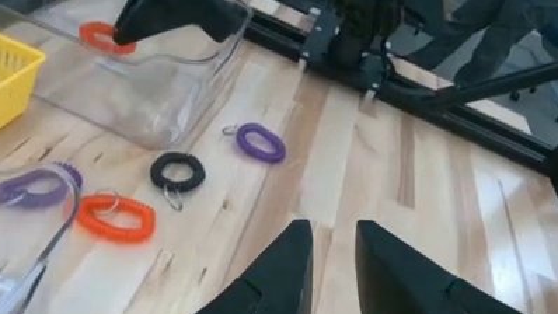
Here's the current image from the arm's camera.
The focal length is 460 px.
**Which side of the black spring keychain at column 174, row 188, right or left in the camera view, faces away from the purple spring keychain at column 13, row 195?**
Right.

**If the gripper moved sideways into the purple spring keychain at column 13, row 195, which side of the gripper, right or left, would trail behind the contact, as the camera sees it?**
Right.

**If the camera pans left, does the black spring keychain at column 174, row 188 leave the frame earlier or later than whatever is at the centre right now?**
Later.

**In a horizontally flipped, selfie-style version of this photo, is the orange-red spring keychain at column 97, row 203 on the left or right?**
Right.

